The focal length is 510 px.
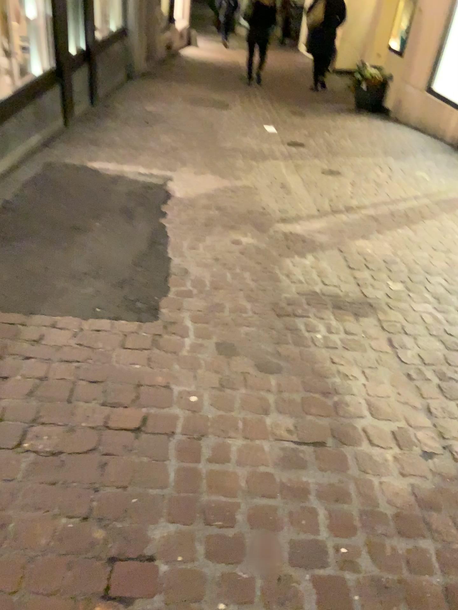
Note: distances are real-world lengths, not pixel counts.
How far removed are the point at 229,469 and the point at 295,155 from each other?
3.78 m

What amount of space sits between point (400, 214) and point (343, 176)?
0.85 m

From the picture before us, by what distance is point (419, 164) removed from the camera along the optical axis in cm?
498

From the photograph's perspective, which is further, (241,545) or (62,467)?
(62,467)

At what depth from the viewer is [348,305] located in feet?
8.05

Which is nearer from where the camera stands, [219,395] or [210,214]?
[219,395]

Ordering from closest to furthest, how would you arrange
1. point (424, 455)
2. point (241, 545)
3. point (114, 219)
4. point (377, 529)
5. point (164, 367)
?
point (241, 545) < point (377, 529) < point (424, 455) < point (164, 367) < point (114, 219)

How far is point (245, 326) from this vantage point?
2.19m

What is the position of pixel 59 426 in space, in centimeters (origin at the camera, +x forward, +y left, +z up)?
(158, 53, -40)

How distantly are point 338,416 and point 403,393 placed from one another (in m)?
0.33

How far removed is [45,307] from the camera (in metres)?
2.14

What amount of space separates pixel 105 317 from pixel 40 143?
2478 millimetres

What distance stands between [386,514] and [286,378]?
0.61 metres

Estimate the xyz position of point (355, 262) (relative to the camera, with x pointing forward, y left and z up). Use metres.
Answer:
(2.88, -0.72, 0.21)

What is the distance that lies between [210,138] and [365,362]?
343 centimetres

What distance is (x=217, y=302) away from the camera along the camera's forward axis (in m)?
2.33

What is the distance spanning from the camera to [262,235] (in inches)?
120

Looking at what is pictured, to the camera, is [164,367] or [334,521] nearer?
[334,521]

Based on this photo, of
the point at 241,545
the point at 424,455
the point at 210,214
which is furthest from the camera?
the point at 210,214

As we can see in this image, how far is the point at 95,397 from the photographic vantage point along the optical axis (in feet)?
5.59

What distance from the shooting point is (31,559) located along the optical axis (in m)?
1.21

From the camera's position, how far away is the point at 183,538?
4.29 ft

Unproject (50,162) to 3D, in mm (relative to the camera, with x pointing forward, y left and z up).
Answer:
(3701, 1303, 999)
